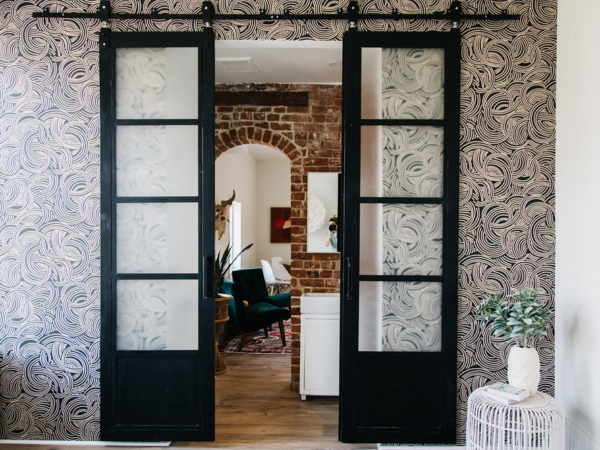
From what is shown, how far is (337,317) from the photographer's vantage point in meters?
3.35

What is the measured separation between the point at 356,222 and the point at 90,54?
6.41 ft

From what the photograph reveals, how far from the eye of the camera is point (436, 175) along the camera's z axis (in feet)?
8.46

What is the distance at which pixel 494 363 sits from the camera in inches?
101

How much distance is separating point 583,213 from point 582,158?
298 mm

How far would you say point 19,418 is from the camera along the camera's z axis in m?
2.56

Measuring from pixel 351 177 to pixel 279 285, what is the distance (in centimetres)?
477

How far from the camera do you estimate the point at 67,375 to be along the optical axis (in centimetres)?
256

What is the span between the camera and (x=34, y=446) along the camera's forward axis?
8.29ft

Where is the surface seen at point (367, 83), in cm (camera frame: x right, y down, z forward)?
(41, -87, 256)

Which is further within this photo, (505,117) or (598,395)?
(505,117)

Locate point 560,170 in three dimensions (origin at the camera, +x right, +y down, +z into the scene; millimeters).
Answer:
(1555, -327, 2510)

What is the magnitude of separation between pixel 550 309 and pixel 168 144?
2561mm

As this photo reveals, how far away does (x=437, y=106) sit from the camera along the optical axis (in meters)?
2.57

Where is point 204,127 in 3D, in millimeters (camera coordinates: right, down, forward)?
(-588, -600, 2526)

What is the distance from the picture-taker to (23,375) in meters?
2.56

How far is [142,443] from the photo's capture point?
256 centimetres

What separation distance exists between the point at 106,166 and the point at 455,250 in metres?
2.20

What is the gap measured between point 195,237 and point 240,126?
178 cm
